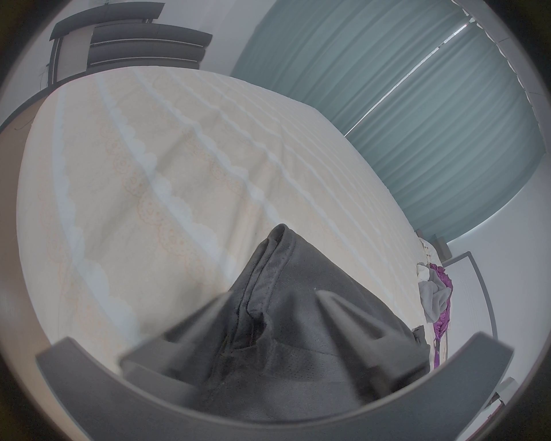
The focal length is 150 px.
What is the depth value of the point at (261,258)?
Answer: about 12.1 cm
The point at (350,264) closer than the point at (314,187)?
Answer: yes
how far away is the point at (350,264) from the point at (145,152)
Answer: about 28.4 cm
How far away from the viewer does the point at (375,117) sit?
Answer: about 103.5 cm
Depth to the point at (145,152), please.
Answer: about 10.5 cm
Let me know the depth of the point at (196,253).
Answer: about 9.8 cm
